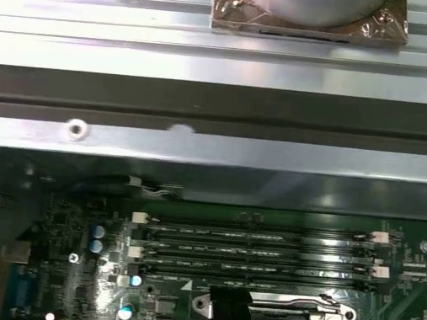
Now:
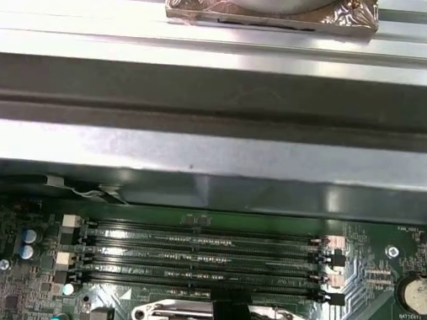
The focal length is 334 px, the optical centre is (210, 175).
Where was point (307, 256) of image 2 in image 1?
[352, 250]
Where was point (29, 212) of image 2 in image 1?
[95, 209]
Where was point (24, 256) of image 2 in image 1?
[94, 250]
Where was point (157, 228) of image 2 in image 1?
[214, 225]
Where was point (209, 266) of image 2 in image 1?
[263, 259]
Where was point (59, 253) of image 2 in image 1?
[130, 248]
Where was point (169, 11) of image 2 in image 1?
[215, 22]
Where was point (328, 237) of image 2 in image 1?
[373, 233]
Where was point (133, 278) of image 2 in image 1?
[194, 270]
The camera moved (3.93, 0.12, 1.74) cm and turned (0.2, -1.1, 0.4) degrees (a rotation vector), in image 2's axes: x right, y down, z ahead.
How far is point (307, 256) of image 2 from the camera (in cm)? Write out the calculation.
Same point in image 1: (352, 250)
Lens distortion: small
With the camera's turn undone = (352, 250) rotated by (-0.2, 1.1, -0.4) degrees = (360, 251)
Shift in x = 360 - 307 = 53 px
Pixels from centre = 360 - 210 = 150 px
Depth = (focal length · move right - pixels from centre · move ahead) / shift = (334 · 3.93 - 150 · 1.74) / 53 = (1312.62 - 261) / 53 = 1051.62 / 53 = 19.8 cm
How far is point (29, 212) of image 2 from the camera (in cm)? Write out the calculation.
Same point in image 1: (95, 209)
Lens distortion: small
With the camera's turn undone = (95, 209) rotated by (-0.2, 1.1, -0.4) degrees = (102, 211)
Shift in x = 102 - 29 = 73 px
Pixels from centre = 102 - 210 = -108 px
Depth = (focal length · move right - pixels from centre · move ahead) / shift = (334 · 3.93 - (-108) · 1.74) / 73 = (1312.62 - (-187.92)) / 73 = 1500.54 / 73 = 20.6 cm
